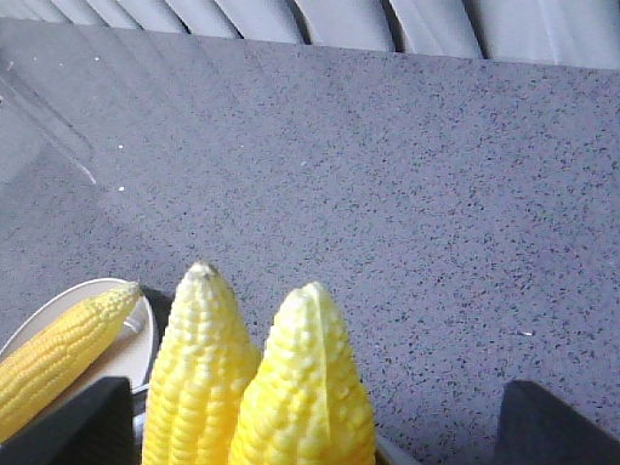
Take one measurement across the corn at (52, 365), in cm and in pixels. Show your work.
True size ≈ 4.5 cm
Endpoints: (30, 339), (69, 384)
Size in the image = √((69 − 30)² + (384 − 339)²) = 60 px
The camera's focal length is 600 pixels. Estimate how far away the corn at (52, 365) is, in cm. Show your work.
Depth = focal length × true size / size in the image = 600 × 4.5 / 60 = 45.0 cm
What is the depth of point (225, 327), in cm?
17.7
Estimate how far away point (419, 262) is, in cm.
38.7
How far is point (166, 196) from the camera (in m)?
0.585
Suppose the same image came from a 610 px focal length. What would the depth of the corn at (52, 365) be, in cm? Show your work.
Depth = focal length × true size / size in the image = 610 × 4.5 / 60 = 45.8 cm
